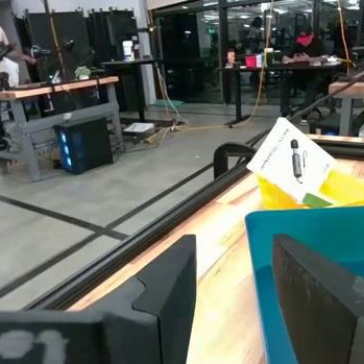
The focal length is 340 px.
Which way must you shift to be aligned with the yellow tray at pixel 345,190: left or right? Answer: right
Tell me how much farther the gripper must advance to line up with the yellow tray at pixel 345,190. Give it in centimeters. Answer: 36.5 cm
